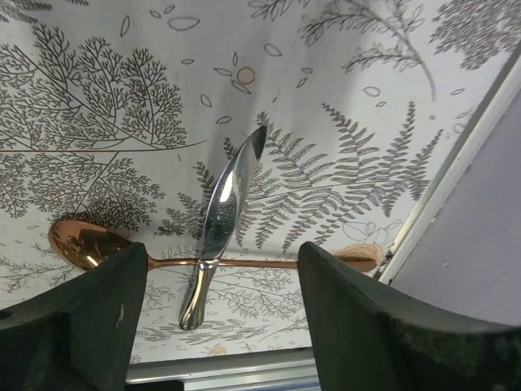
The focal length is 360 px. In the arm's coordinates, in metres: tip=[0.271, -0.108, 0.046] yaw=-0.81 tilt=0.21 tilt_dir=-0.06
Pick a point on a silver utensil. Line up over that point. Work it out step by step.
Silver utensil: at (231, 190)
Going straight down, the gripper lands at: (209, 182)
Gap right in the image ≈ 0.011 m
Gap up in the image ≈ -0.004 m
Image right, in the arm's axes = (cos(yaw), sin(yaw)) = (cos(-0.81), sin(-0.81)) = (0.689, -0.724)
Image up, in the arm's axes = (-sin(yaw), cos(yaw)) = (0.724, 0.689)
Move = gap right × image right + gap up × image up = 0.011 × (0.689, -0.724) + (-0.004) × (0.724, 0.689) = (0.005, -0.011) m
Target = tip + move = (0.271, -0.108) + (0.005, -0.011) = (0.276, -0.119) m
Length of the move = √(0.005² + (-0.011)²) = 0.012 m
Lined up before the move (within 0.02 m)? 0.012 < 0.02, so yes
